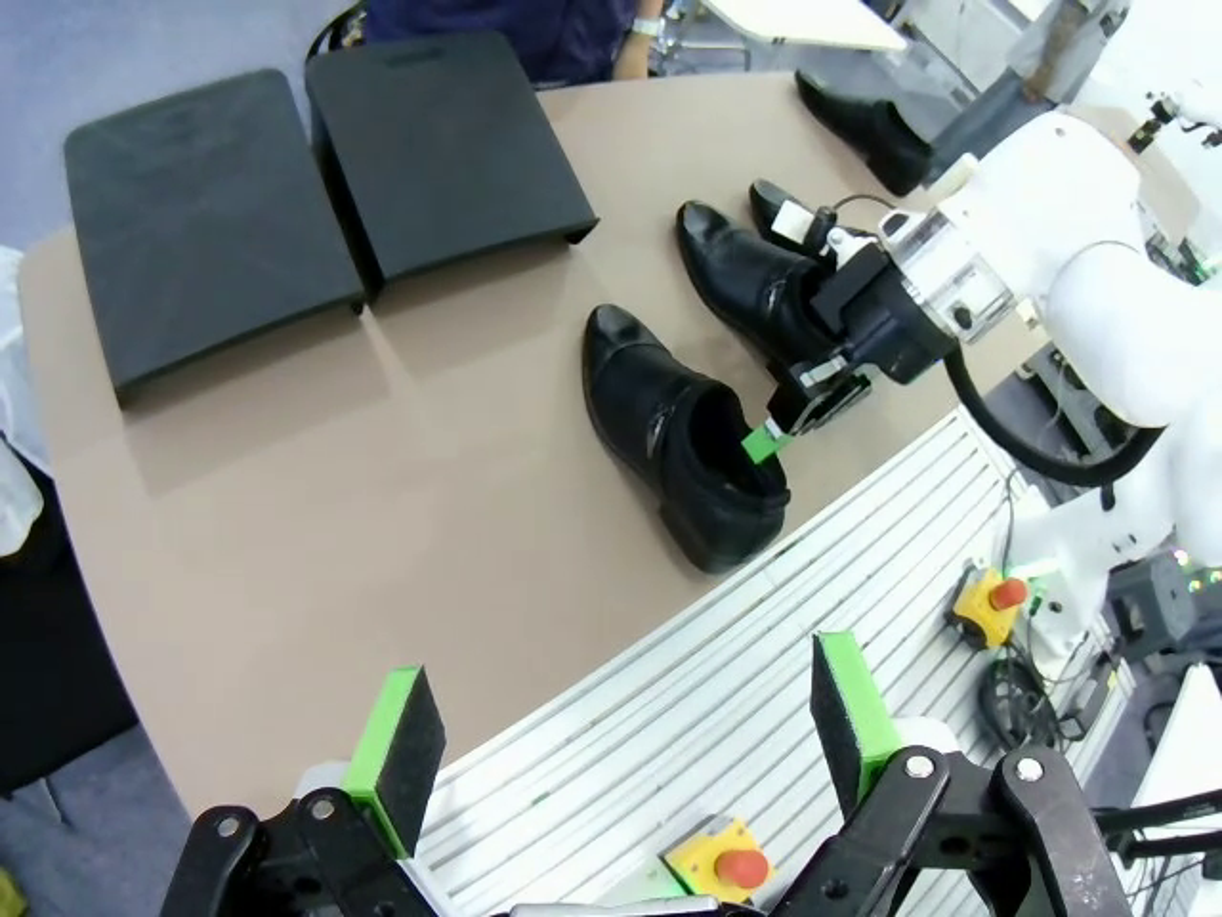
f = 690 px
I'd like to know the width of the shoe at (673,421). Give it in cm. Roughly is fine. Just the number. 10
Camera distance of the shoe at (673,421), in cm? Roughly is fine. Just the number. 53
